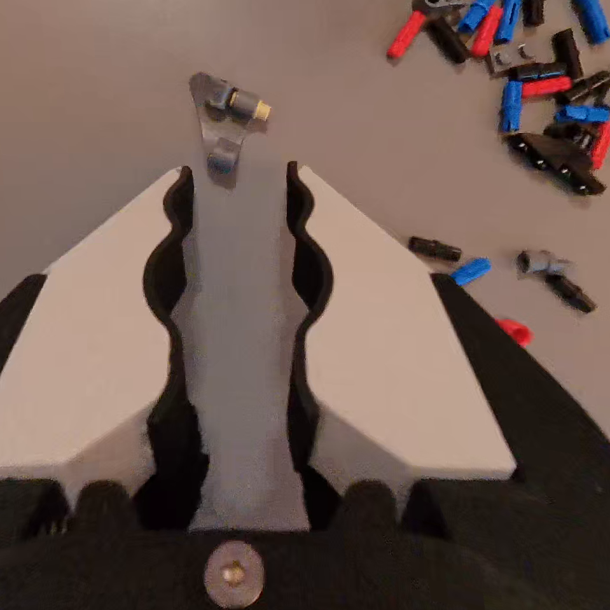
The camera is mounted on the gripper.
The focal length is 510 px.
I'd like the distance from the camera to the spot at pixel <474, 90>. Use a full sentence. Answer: The distance between the camera and the spot at pixel <474, 90> comes out to 16.5 cm.
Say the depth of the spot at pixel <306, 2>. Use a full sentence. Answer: The spot at pixel <306, 2> sits 14.8 cm from the camera.
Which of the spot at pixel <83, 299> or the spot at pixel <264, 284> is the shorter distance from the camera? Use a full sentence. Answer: Checking the spot at pixel <83, 299> against the spot at pixel <264, 284>, the one with less depth is the spot at pixel <83, 299>.
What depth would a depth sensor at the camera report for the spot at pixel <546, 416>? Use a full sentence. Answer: Relative to the camera, the spot at pixel <546, 416> sits at a depth of 7.7 cm.
